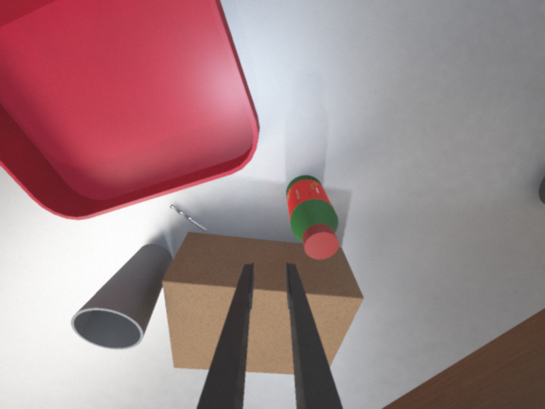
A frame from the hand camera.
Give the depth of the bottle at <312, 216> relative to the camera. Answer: 20.6 cm.
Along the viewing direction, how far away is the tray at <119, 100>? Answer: 23.4 cm.
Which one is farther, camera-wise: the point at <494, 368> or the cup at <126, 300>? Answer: The point at <494, 368>.
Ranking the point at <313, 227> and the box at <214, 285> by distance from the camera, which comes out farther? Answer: The box at <214, 285>.
